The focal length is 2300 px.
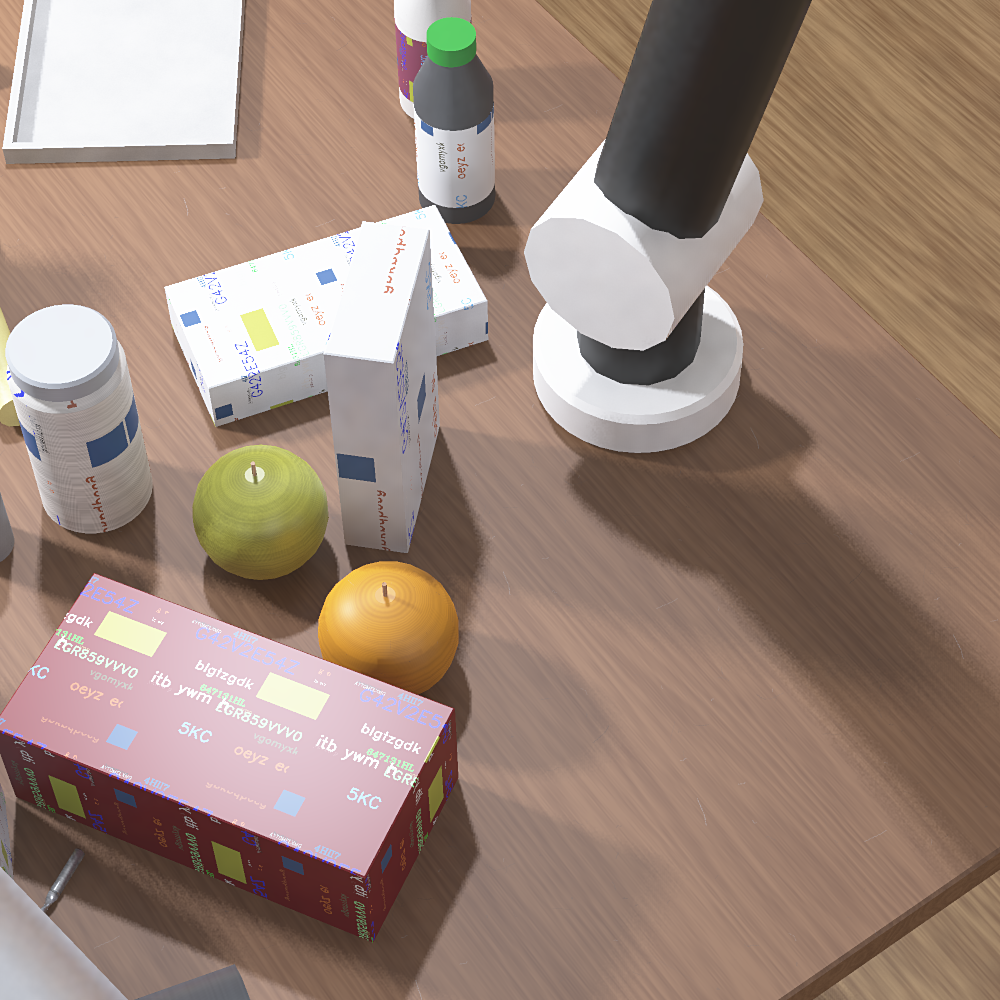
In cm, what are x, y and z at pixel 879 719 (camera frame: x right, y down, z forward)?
(20.8, 12.0, 126.1)

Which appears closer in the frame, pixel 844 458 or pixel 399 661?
pixel 399 661

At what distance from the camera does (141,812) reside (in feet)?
3.875

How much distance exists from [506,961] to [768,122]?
1673 mm

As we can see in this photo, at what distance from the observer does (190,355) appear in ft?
4.562

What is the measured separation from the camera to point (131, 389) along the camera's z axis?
1283mm

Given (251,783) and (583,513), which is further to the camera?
(583,513)

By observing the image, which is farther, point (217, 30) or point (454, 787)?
point (217, 30)

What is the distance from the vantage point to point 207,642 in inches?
47.59

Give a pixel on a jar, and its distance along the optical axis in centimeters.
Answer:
[79,418], 125.1 centimeters

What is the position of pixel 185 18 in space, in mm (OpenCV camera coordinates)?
(-219, -335, 1600)

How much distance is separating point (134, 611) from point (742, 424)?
0.391 m

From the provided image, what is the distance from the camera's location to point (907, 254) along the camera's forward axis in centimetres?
255.1

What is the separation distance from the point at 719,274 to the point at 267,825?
50.5cm

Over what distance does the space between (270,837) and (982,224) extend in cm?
164.9

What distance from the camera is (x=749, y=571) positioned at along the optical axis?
1.320 m

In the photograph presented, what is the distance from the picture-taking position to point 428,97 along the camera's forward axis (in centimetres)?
140.7

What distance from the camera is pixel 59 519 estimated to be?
133.2 cm
